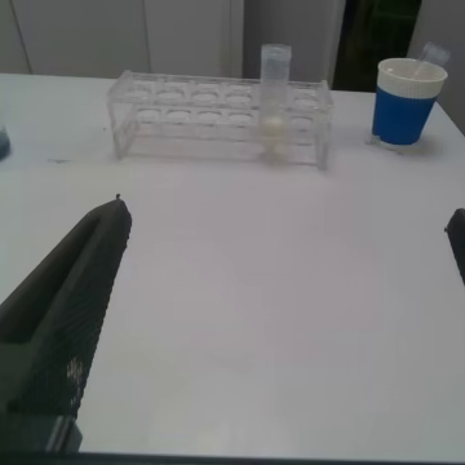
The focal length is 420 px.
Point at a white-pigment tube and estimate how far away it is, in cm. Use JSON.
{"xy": [274, 105], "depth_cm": 45.7}
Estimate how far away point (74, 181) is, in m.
0.435
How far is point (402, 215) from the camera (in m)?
0.411
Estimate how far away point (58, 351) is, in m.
0.081
